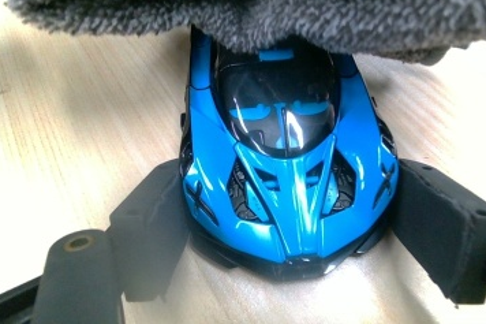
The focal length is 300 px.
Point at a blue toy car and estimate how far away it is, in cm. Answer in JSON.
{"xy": [287, 157], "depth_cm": 9.0}
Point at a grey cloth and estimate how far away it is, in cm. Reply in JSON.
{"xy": [404, 28], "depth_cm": 6.1}
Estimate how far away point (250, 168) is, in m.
0.09
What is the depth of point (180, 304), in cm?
9.1
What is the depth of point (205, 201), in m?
0.08
